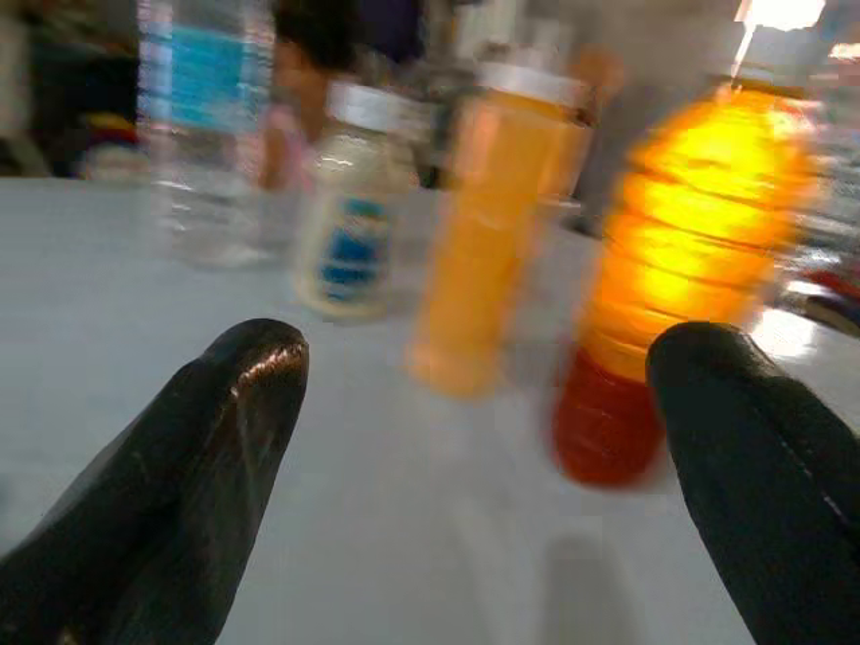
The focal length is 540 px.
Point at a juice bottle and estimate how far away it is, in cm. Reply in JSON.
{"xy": [700, 222], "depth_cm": 19.2}
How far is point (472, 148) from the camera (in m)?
0.251
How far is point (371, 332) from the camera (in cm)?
35.0
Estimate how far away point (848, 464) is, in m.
0.062
